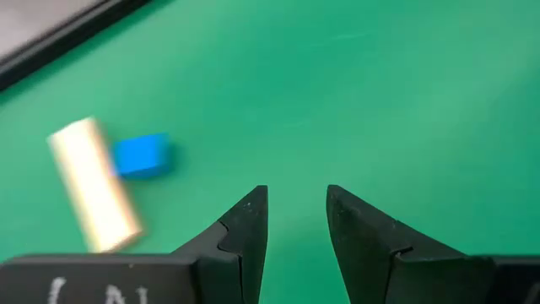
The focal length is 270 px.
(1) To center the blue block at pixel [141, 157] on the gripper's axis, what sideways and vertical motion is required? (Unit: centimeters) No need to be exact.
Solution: 12 cm to the left, 2 cm down.
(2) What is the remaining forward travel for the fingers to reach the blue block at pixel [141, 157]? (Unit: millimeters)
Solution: About 112 mm.
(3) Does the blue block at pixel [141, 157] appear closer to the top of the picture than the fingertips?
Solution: Yes.
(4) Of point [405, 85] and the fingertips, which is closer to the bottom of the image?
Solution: The fingertips.
